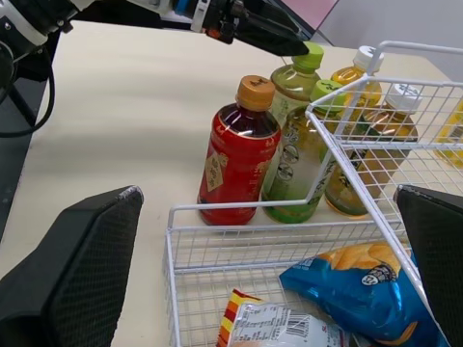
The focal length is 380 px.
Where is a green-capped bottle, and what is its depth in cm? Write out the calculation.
Location: (293, 79)
Opposite edges: (283, 66), (309, 96)
Apparent size = √((309 − 283)² + (96 − 66)²) = 40 px
True size ≈ 3.9 cm
Depth = focal length × true size / apparent size = 380 × 3.9 / 40 = 37.0 cm
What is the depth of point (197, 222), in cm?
39.7
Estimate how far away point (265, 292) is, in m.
0.35
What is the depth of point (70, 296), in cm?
6.3
